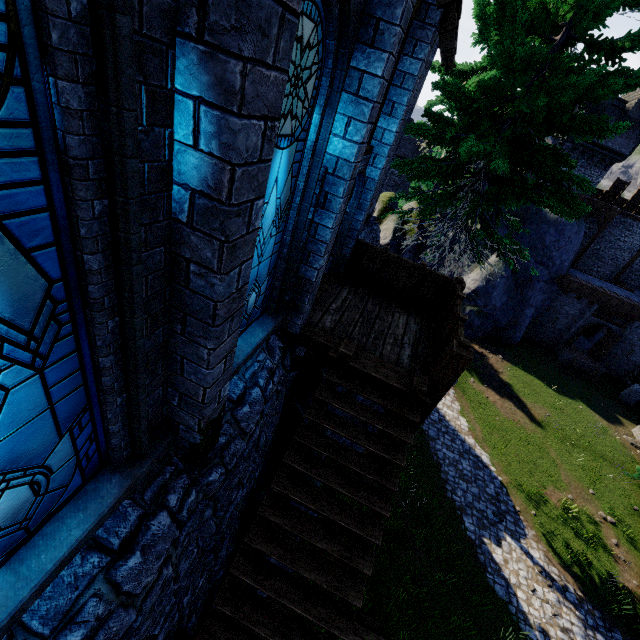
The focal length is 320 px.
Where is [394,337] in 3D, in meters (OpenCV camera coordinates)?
(1.65, 0.39, 7.10)

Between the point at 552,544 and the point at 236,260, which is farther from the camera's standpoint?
the point at 552,544

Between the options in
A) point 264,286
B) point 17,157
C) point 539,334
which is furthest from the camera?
point 539,334

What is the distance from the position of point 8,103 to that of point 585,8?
10.7 metres

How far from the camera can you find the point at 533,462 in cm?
1647

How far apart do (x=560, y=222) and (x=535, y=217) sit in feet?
5.55

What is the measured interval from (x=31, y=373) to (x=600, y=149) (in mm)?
33289

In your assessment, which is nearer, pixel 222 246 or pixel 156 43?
pixel 156 43

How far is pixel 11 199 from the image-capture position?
1.31 m

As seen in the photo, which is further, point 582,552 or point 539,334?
point 539,334

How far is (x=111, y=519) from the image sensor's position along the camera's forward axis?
3.13 meters

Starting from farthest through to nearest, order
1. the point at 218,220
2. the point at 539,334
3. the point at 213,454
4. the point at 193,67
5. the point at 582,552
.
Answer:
the point at 539,334 > the point at 582,552 > the point at 213,454 > the point at 218,220 > the point at 193,67

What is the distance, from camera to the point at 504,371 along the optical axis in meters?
22.2

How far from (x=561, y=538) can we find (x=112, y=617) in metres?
17.4

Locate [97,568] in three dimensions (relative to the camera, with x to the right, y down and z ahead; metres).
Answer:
(-1.99, 2.22, 2.86)

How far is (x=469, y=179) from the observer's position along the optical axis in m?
9.26

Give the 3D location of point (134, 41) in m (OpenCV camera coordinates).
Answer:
(-0.82, -1.24, 1.42)

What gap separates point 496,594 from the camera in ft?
36.3

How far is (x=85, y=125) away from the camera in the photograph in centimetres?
138

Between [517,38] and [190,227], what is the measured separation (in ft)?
30.1

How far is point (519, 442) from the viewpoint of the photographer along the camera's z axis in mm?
17156

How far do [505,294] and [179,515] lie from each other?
26.0m

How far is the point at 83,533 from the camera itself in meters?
2.52
